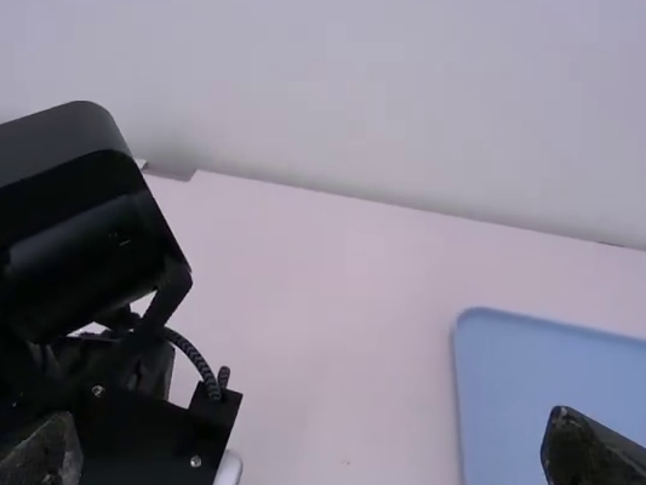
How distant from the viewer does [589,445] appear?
7.9cm

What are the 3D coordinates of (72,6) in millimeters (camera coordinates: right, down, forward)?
(-283, -265, 533)

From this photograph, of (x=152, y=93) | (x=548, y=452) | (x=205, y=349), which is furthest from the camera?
(x=152, y=93)

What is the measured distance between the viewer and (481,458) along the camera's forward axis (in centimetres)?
35.0

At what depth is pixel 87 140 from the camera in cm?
13.7

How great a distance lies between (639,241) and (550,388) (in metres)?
0.32

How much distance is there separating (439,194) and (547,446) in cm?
54.3

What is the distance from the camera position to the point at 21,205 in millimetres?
130

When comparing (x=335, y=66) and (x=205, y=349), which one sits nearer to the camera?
(x=205, y=349)

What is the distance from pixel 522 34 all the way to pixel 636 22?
0.341ft

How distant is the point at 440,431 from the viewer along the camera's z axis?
36.8 cm

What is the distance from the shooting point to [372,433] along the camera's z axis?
1.176ft

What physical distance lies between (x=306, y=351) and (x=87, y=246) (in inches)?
11.35

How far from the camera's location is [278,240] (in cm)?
52.0

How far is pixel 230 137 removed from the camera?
23.84 inches

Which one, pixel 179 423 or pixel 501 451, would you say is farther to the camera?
pixel 501 451

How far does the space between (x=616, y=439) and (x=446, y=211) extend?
0.57 meters

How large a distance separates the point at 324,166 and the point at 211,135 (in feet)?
0.49

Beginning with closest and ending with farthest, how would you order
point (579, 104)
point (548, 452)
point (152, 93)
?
point (548, 452)
point (579, 104)
point (152, 93)

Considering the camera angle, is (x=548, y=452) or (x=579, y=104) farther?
(x=579, y=104)

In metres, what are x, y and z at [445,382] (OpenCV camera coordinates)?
(0.104, 0.120, 0.404)

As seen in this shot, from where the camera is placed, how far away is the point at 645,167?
56.1 cm

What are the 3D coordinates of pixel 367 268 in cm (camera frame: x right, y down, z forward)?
(4.7, 2.8, 50.6)
